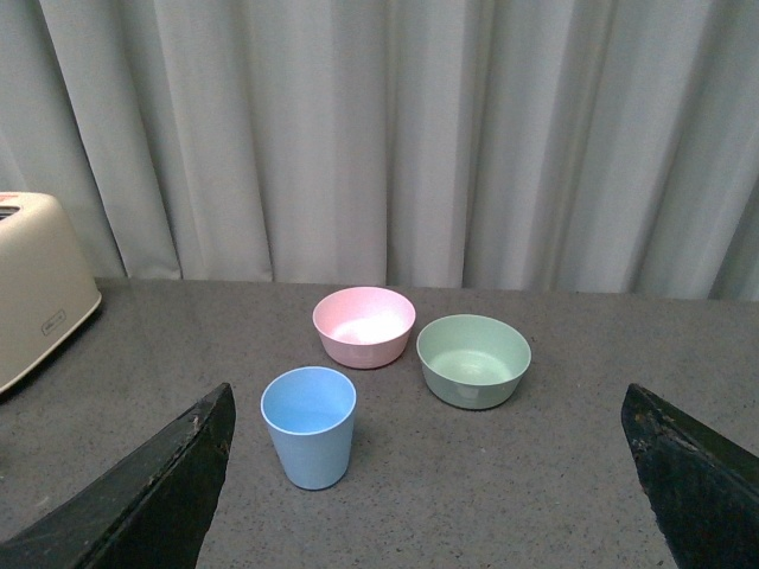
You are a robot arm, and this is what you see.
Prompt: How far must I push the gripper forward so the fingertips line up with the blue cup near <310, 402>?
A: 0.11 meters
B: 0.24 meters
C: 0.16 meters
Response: B

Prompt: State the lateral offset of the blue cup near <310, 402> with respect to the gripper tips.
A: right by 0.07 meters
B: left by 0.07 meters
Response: B

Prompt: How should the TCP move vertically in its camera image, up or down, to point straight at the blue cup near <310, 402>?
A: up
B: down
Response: B

